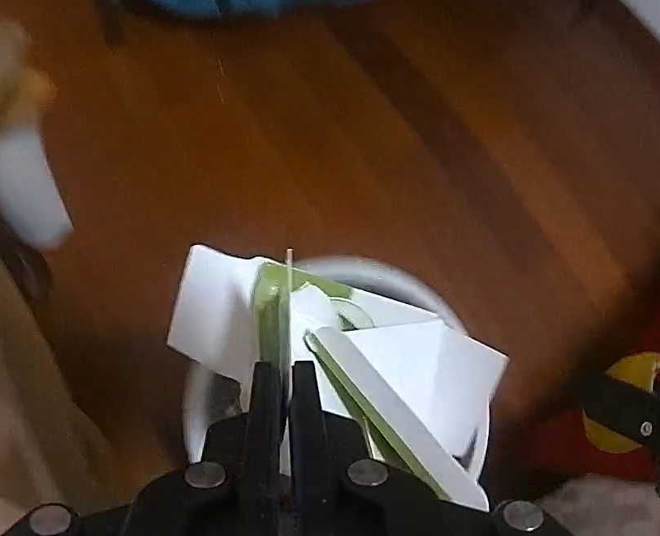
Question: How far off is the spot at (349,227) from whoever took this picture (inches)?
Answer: Depth: 30.5 inches.

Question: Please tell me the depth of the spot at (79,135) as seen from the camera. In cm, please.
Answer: 71.5 centimeters from the camera.

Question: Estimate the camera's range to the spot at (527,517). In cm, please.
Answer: Around 6.8 centimeters.

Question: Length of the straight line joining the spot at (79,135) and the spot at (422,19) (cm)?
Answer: That's roughly 78.8 centimeters.

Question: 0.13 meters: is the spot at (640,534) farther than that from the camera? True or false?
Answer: True.

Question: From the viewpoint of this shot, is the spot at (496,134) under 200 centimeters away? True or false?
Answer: True.

